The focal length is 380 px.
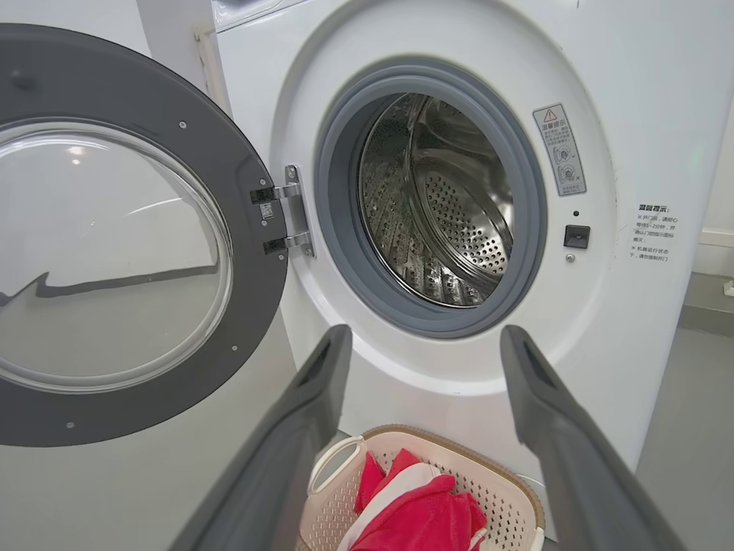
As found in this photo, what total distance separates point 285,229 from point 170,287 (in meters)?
0.170

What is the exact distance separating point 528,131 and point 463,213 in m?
0.406

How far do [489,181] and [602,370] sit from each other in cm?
41.7

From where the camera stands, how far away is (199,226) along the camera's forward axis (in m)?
0.502

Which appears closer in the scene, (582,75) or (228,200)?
(582,75)

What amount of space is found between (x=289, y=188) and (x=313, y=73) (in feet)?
0.530

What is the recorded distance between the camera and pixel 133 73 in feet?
1.396

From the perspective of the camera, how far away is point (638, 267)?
0.978ft

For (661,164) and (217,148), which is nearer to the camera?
(661,164)

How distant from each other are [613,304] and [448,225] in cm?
46.4

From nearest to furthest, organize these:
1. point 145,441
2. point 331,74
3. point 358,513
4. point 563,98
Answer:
point 563,98, point 331,74, point 358,513, point 145,441

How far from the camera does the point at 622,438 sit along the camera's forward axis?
14.19 inches

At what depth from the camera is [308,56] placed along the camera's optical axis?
45.9 centimetres

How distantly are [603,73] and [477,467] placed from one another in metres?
0.481

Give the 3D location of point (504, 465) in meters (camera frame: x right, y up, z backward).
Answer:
(0.184, -0.258, -0.484)

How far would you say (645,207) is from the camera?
27.9 cm

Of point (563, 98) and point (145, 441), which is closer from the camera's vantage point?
point (563, 98)

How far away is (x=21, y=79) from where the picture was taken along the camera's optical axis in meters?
0.377

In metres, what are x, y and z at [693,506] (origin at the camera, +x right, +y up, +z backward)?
(0.504, -0.361, -0.505)

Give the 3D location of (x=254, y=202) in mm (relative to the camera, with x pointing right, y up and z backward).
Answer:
(-157, 102, -540)

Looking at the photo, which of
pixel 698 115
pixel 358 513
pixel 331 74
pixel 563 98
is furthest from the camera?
pixel 358 513

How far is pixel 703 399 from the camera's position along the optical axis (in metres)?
0.682

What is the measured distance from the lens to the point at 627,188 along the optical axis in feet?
0.928
